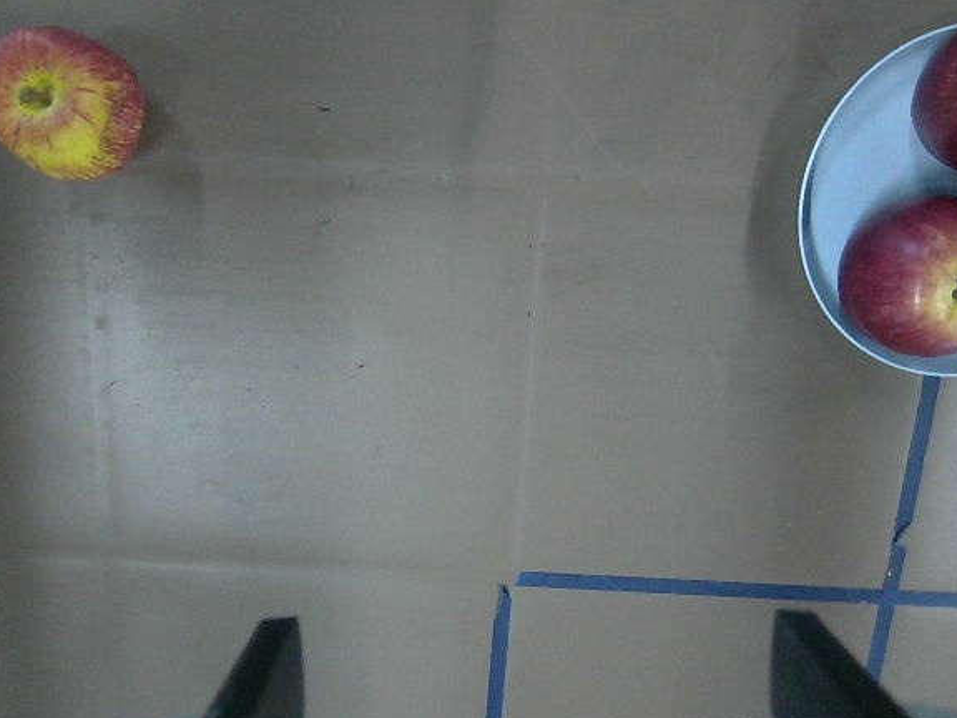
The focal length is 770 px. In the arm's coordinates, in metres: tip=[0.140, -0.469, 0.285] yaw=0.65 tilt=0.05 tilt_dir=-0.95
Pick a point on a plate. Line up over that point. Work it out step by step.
Plate: at (868, 163)
Where the gripper would land: (500, 379)
Offset right in the picture: about 0.196 m
Offset up in the picture: about 0.115 m
Picture right, in the arm's axes = (cos(yaw), sin(yaw)) = (cos(0.65), sin(0.65)) = (0.796, 0.605)
Picture up, in the arm's axes = (-sin(yaw), cos(yaw)) = (-0.605, 0.796)
Move = offset right * picture right + offset up * picture up = 0.196 * (0.796, 0.605) + 0.115 * (-0.605, 0.796) = (0.086, 0.210) m
Target = tip + move = (0.140, -0.469) + (0.086, 0.210) = (0.226, -0.259) m
Distance to move = sqrt(0.086^2 + 0.210^2) = 0.227 m
Lined up to begin with (within 0.02 m)? 0.227 >= 0.02, so no
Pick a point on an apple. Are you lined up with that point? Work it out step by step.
Apple: at (60, 100)
Where the gripper would land: (500, 379)
Offset right in the picture: about -0.199 m
Offset up in the picture: about 0.148 m
Picture right, in the arm's axes = (cos(yaw), sin(yaw)) = (cos(0.65), sin(0.65)) = (0.796, 0.605)
Picture up, in the arm's axes = (-sin(yaw), cos(yaw)) = (-0.605, 0.796)
Move = offset right * picture right + offset up * picture up = -0.199 * (0.796, 0.605) + 0.148 * (-0.605, 0.796) = (-0.248, -0.003) m
Target = tip + move = (0.140, -0.469) + (-0.248, -0.003) = (-0.108, -0.472) m
Distance to move = sqrt((-0.248)^2 + (-0.003)^2) = 0.248 m
Lined up (within 0.02 m)? 0.248 >= 0.02, so no
